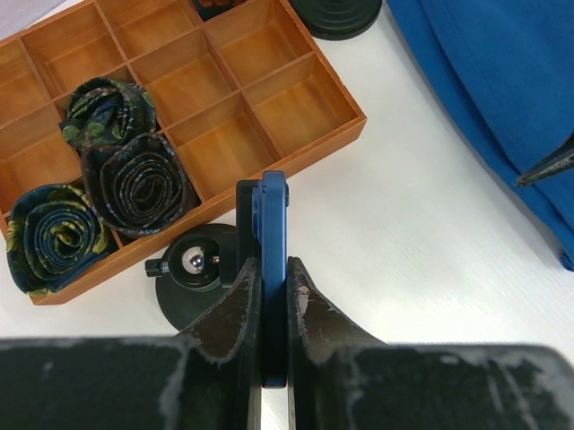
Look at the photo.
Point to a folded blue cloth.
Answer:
(540,107)
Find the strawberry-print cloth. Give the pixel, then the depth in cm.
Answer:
This photo doesn't show any strawberry-print cloth.
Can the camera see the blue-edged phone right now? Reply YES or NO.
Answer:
YES
